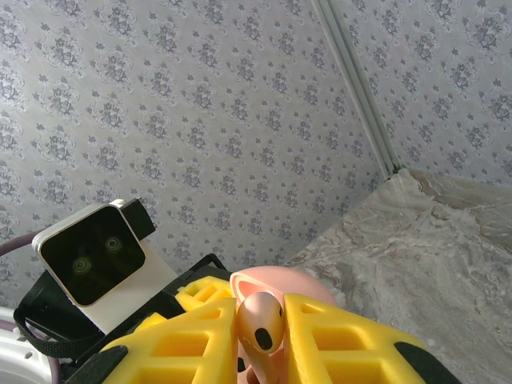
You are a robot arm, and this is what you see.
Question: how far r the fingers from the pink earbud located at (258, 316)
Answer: 0.4in

